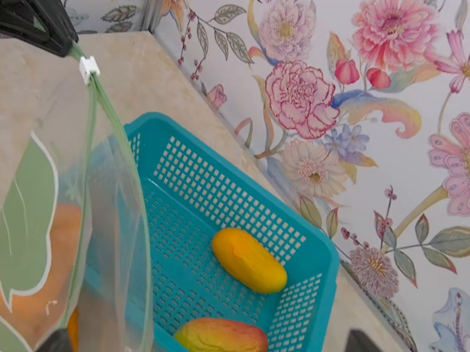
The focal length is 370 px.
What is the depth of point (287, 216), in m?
0.549
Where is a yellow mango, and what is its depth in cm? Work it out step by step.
Location: (244, 257)
Endpoints: (234, 277), (264, 247)
Apparent size = sqrt((264 - 234)**2 + (277 - 247)**2) = 42 px
True size ~ 5.9 cm
Distance = focal length * true size / apparent size = 370 * 5.9 / 42 = 52.0 cm
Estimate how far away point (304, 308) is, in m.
0.491
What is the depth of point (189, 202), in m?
0.601
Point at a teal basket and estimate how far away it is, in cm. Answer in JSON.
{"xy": [199, 194], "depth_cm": 59.0}
